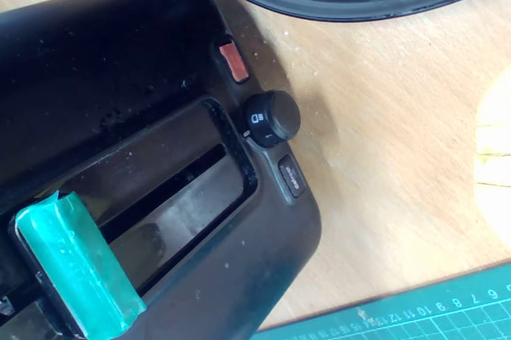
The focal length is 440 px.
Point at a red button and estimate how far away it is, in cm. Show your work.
Pixel: (229, 50)
Endpoints: (225, 44), (244, 80)
Size in the image = sqrt((244 - 225)^2 + (80 - 44)^2) = 41 px
Physical size: about 2.8 cm
Depth = focal length * physical size / size in the image = 440 * 2.8 / 41 = 30.0 cm
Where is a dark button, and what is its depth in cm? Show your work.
Pixel: (287, 164)
Endpoints: (283, 158), (301, 193)
Size in the image = sqrt((301 - 283)^2 + (193 - 158)^2) = 39 px
Physical size: about 3.0 cm
Depth = focal length * physical size / size in the image = 440 * 3.0 / 39 = 33.8 cm
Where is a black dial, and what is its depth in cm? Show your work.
Pixel: (271, 109)
Endpoints: (247, 125), (299, 110)
Size in the image = sqrt((299 - 247)^2 + (125 - 110)^2) = 54 px
Physical size: about 3.9 cm
Depth = focal length * physical size / size in the image = 440 * 3.9 / 54 = 31.8 cm
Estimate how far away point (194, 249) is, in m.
0.25
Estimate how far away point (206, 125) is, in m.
0.28
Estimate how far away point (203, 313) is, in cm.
24.6
